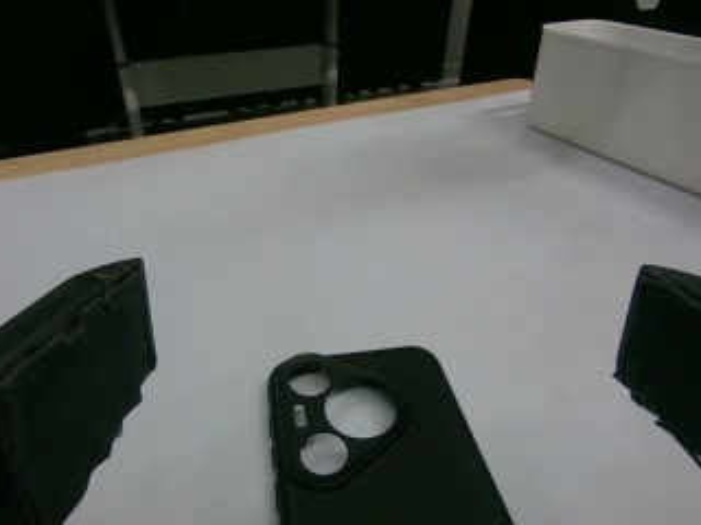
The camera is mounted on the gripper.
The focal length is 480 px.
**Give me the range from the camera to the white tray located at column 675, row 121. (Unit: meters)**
0.375 m

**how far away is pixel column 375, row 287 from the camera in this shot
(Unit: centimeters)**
27.1 cm

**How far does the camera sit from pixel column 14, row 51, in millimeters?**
1399 mm

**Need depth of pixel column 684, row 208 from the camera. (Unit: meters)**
0.366 m

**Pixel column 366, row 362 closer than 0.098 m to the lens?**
No

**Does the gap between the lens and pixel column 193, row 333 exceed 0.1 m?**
Yes

